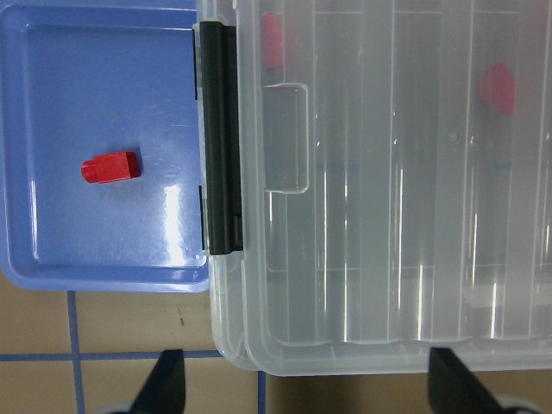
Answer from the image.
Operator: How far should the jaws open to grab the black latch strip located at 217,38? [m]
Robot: Roughly 0.025 meters.
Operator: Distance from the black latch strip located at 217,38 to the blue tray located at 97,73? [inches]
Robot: Roughly 9.3 inches.
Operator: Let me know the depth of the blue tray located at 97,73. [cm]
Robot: Roughly 46.2 centimeters.
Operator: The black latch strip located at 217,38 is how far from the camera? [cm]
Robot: Roughly 29.6 centimeters.
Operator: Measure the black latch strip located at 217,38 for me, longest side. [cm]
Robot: Roughly 17.5 centimeters.
